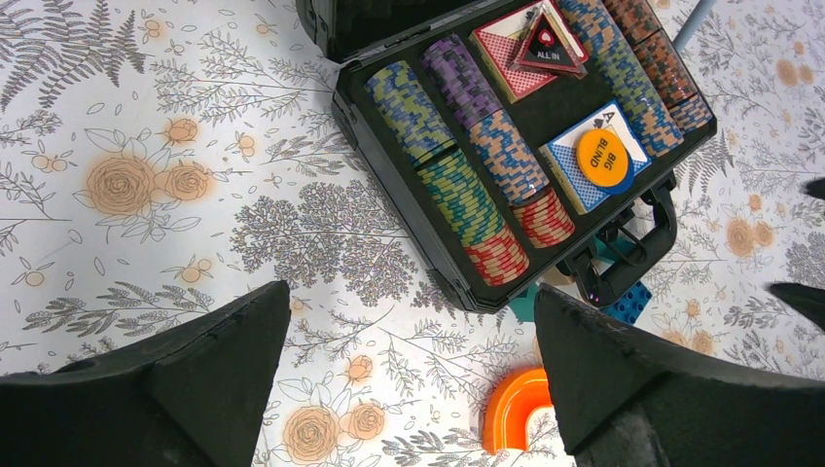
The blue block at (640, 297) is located 13.4 inches from the end effector's fingertips.
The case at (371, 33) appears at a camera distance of 11.6 inches.
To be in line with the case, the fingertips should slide 1.1 inches to the left.
